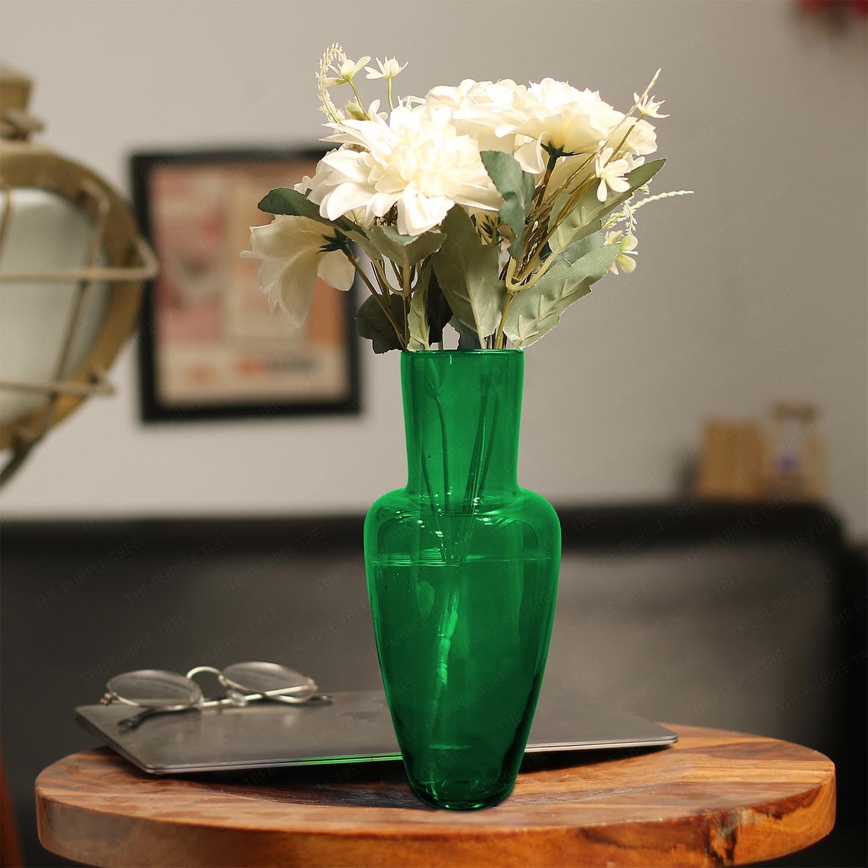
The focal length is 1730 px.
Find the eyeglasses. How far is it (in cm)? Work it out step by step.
Pixel: (193, 698)
Endpoints: (100, 700), (315, 682)
Apparent size = sqrt((315 - 100)^2 + (700 - 682)^2) = 216 px
Actual size ≈ 14.2 cm
Distance from the camera = focal length * actual size / apparent size = 1730 * 14.2 / 216 = 113.7 cm
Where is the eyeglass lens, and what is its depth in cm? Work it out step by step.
Pixel: (155, 688)
Endpoints: (107, 683), (201, 694)
Apparent size = sqrt((201 - 107)^2 + (694 - 683)^2) = 95 px
Actual size ≈ 6.1 cm
Distance from the camera = focal length * actual size / apparent size = 1730 * 6.1 / 95 = 111.1 cm
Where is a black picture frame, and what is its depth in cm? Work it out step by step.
Pixel: (148, 319)
Endpoints: (187, 152), (262, 417)
Apparent size = sqrt((262 - 187)^2 + (417 - 152)^2) = 275 px
Actual size ≈ 37.7 cm
Distance from the camera = focal length * actual size / apparent size = 1730 * 37.7 / 275 = 237.2 cm
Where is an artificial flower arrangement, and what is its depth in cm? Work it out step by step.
Pixel: (498, 285)
Endpoints: (456, 805), (467, 81)
Apparent size = sqrt((467 - 456)^2 + (805 - 81)^2) = 724 px
Actual size ≈ 38.5 cm
Distance from the camera = focal length * actual size / apparent size = 1730 * 38.5 / 724 = 92.0 cm
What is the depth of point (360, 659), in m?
1.649
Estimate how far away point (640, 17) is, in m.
2.318
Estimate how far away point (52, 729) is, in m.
1.642
